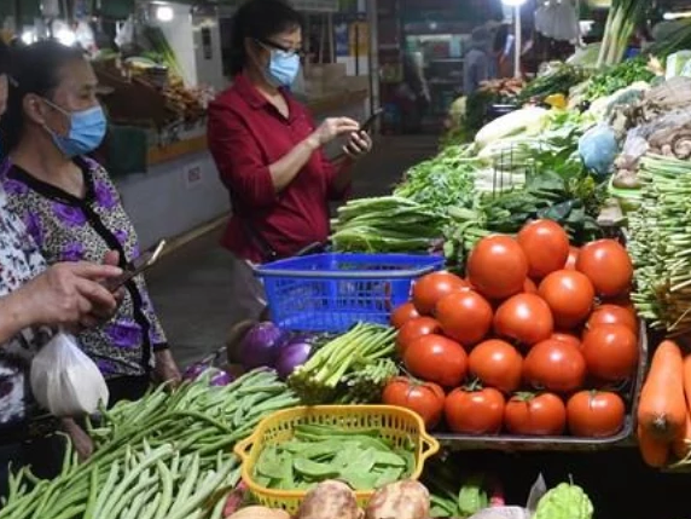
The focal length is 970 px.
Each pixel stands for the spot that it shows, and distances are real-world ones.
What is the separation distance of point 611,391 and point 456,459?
1.58 feet

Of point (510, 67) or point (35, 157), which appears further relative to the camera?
point (510, 67)

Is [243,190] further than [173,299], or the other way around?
[173,299]

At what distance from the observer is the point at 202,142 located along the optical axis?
12.4 m

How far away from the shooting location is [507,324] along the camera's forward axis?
2.38 metres

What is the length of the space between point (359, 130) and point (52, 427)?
2.25 metres

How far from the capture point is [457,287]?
8.25 ft

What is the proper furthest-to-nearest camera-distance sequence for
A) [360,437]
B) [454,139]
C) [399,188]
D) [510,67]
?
[510,67] → [454,139] → [399,188] → [360,437]

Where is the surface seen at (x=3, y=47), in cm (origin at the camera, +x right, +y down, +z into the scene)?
(-94, -58, 287)

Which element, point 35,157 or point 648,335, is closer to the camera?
point 648,335

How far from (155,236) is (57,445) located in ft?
27.8

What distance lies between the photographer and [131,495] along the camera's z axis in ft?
7.81

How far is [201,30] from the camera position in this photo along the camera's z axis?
1450cm

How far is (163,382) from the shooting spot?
348cm

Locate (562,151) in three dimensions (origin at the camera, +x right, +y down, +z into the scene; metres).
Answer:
(0.91, -0.45, 4.04)

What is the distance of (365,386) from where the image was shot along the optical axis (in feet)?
7.97

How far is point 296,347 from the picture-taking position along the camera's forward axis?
2884mm

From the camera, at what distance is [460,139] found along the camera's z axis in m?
8.53

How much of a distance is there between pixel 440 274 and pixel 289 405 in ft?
1.83

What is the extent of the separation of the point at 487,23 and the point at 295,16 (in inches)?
706

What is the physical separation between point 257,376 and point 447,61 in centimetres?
2181

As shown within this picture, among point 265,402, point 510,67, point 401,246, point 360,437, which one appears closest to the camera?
point 360,437

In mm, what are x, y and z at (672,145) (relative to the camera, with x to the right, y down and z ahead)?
(1184, -414, 3447)
